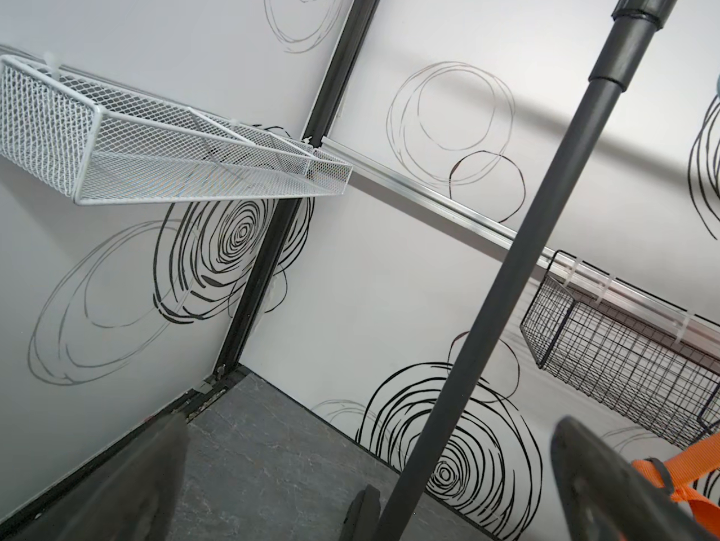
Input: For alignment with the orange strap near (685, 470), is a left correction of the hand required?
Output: No
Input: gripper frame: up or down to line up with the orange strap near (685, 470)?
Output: down
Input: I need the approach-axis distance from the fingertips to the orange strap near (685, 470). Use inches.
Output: 4.0
